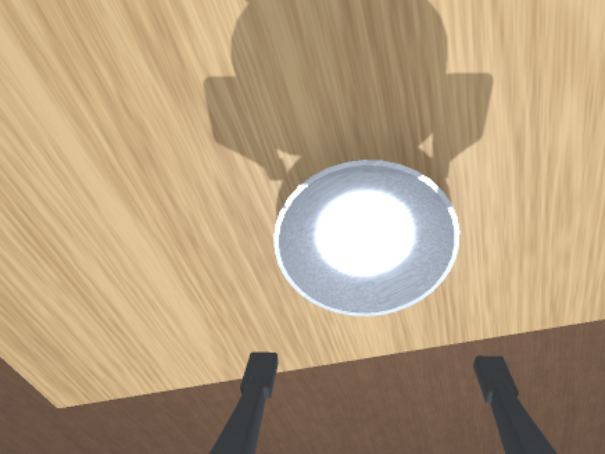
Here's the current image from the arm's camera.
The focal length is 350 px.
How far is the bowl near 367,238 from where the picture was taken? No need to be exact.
232 mm or so.
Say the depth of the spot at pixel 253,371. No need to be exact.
The camera is 139 mm from the spot at pixel 253,371.
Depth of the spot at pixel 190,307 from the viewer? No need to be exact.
Close to 287 mm.
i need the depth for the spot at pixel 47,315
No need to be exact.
Roughly 307 mm from the viewpoint.
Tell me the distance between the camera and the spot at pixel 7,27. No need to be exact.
199 mm.
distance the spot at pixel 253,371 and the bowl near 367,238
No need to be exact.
Around 122 mm.
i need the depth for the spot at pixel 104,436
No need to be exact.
About 1830 mm from the camera.
